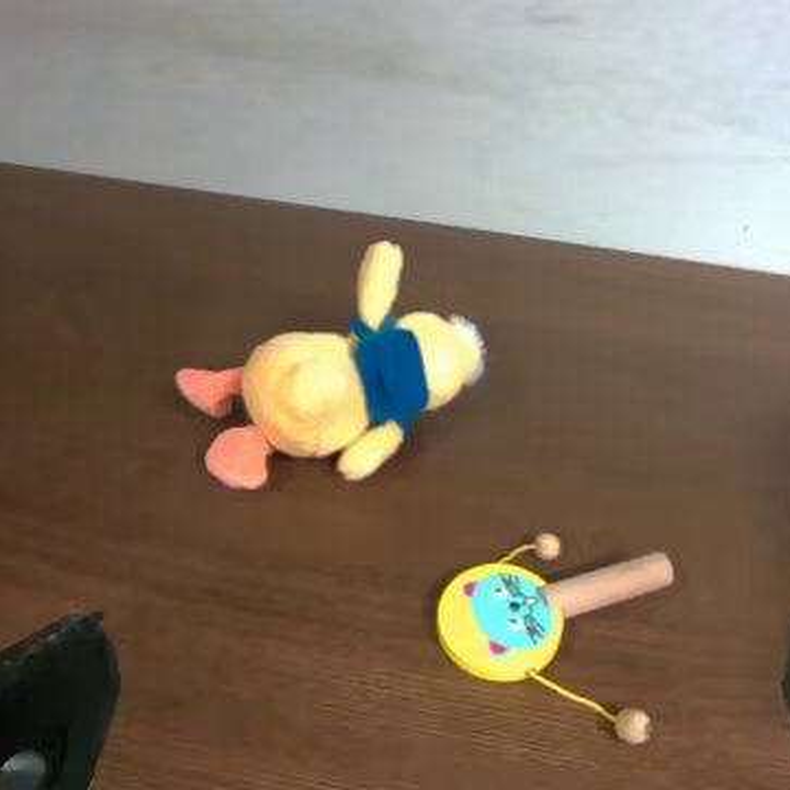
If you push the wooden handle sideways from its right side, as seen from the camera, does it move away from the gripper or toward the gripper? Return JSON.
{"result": "toward the gripper"}

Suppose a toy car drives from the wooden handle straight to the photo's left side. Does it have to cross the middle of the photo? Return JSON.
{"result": "yes"}

